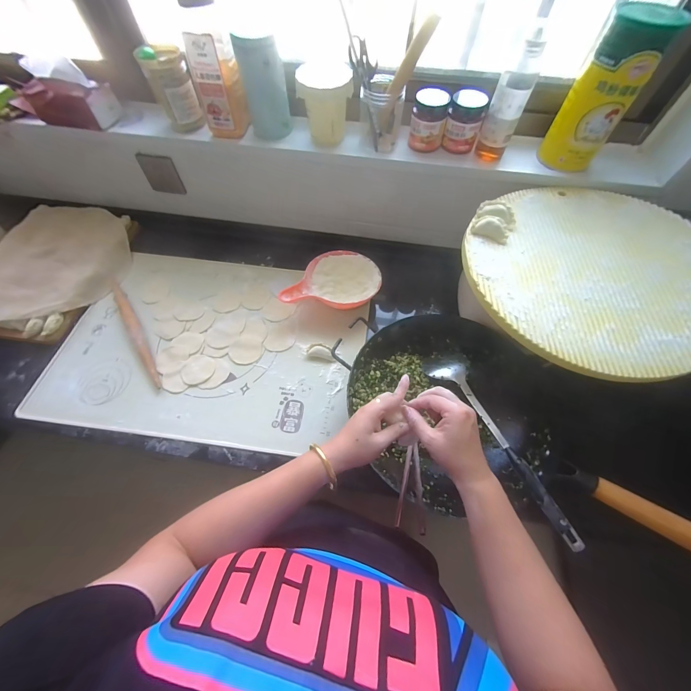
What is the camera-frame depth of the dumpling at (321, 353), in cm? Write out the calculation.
Edge pixels: (305, 354), (334, 360)
Physical span parallel to the image plane ≈ 6.2 cm
Span in pixels = sqrt((334 - 305)^2 + (360 - 354)^2) = 30 px
Focal length ≈ 290 px
Distance from the camera = focal length * physical span / span in pixels = 290 * 6.2 / 30 = 59.9 cm
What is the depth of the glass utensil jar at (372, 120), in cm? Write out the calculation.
Edge pixels: (383, 73), (383, 153)
Physical span parallel to the image plane ≈ 15.9 cm
Span in pixels = 153 - 73 = 80 px
Distance from the camera = focal length * physical span / span in pixels = 290 * 15.9 / 80 = 57.6 cm
